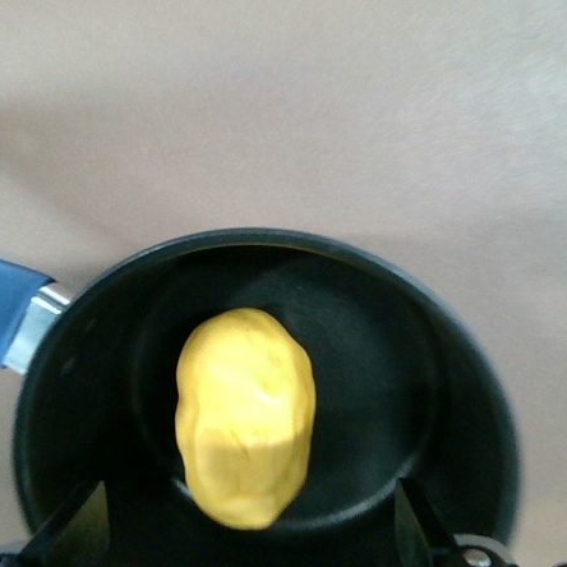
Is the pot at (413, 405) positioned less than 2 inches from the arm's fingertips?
No
